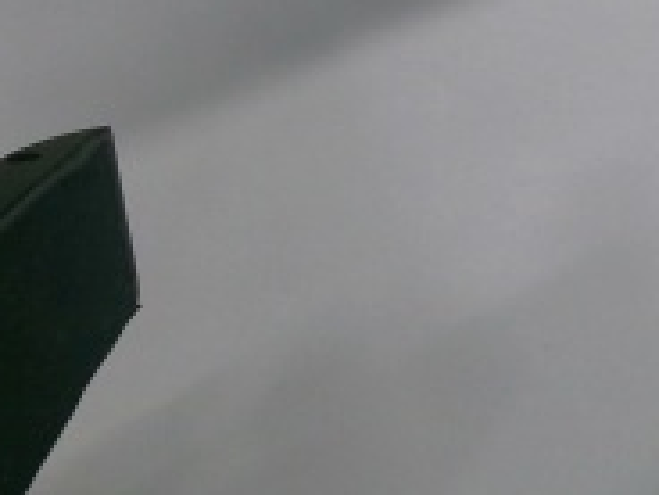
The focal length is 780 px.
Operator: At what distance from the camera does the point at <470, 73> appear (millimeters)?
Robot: I'd estimate 162 mm.
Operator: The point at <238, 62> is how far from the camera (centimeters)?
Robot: The depth is 16.4 cm.
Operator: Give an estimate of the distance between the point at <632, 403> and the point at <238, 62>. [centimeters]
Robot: Looks like 10.2 cm.
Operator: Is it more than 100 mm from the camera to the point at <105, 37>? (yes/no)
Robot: yes
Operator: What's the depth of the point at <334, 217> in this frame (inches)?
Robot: The depth is 5.8 in.
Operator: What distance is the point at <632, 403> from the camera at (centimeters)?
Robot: I'd say 12.9 cm.
